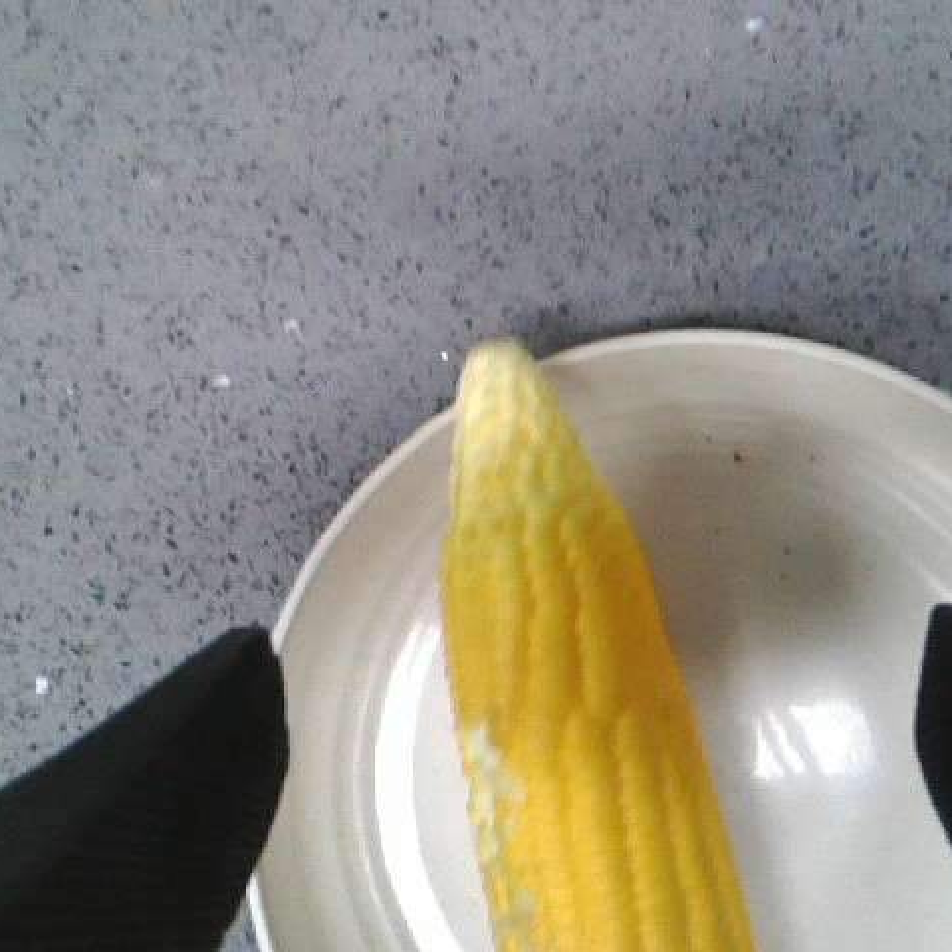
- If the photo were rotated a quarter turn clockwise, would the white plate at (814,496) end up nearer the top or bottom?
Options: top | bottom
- bottom
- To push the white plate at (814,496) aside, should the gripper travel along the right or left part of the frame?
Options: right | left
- right
